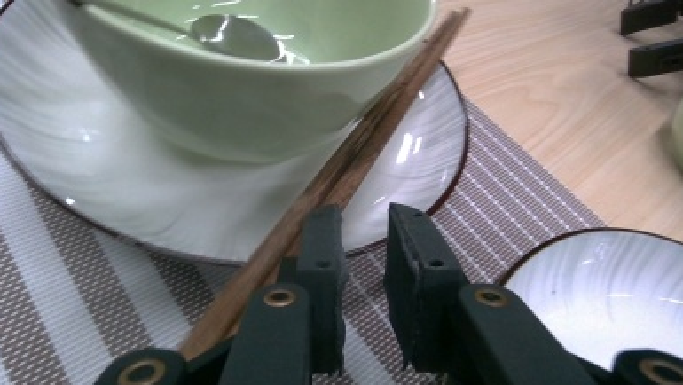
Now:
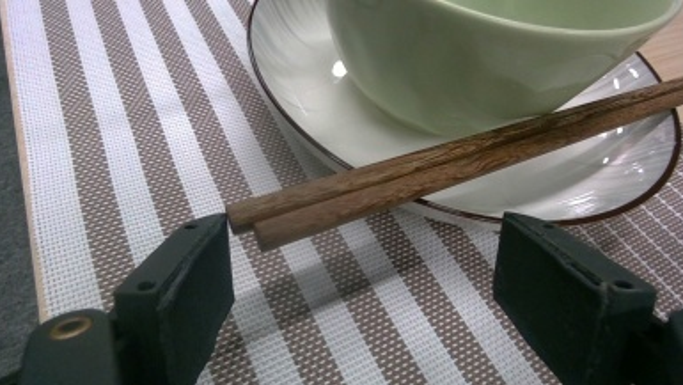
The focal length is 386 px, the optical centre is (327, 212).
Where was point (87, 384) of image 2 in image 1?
on the gripper
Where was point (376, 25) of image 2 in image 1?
[101, 55]
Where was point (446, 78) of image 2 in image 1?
[194, 113]
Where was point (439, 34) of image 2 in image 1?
[159, 69]
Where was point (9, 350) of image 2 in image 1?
out of view
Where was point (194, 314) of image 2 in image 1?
on the gripper
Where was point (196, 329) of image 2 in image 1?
on the gripper
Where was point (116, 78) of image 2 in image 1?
out of view
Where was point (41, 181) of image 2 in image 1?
out of view
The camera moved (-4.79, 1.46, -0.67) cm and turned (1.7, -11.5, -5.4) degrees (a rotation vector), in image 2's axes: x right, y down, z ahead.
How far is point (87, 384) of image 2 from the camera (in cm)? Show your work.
Same point in image 1: it moves with the camera, so can't triangulate
Estimated depth ≈ 5.1 cm
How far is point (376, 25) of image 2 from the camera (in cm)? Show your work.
Same point in image 1: (101, 55)
Lens distortion: small
With the camera's turn undone = (101, 55) rotated by (-1.7, 11.5, 5.4) degrees = (210, 66)
Parallax in x = 210 - 376 = -166 px
Pixels from centre = 210 - 327 = -117 px
Depth = (focal length × move right - pixels from centre × move ahead) / parallax = (386 × (-4.79) - (-117) × (-0.67)) / (-166) = (-1848.94 - 78.39) / (-166) = -1927.33 / (-166) = 11.6 cm
